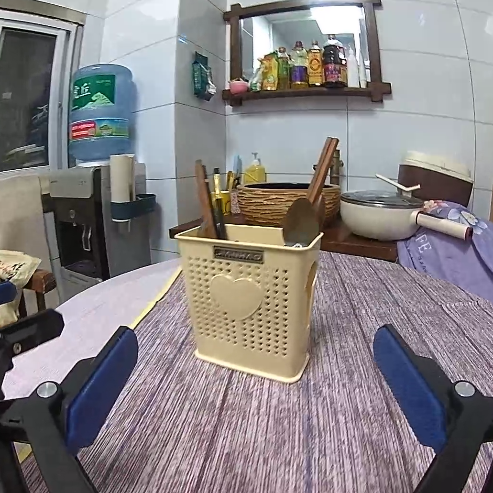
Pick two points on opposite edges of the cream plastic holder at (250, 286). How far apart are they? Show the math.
Real span ≈ 16.7 cm
Edges: (234, 369), (250, 226)
Span in pixels = sqrt((250 - 234)^2 + (369 - 226)^2) = 144 px
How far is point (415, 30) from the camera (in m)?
0.915
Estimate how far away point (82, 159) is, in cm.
98.1
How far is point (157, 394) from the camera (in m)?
0.270
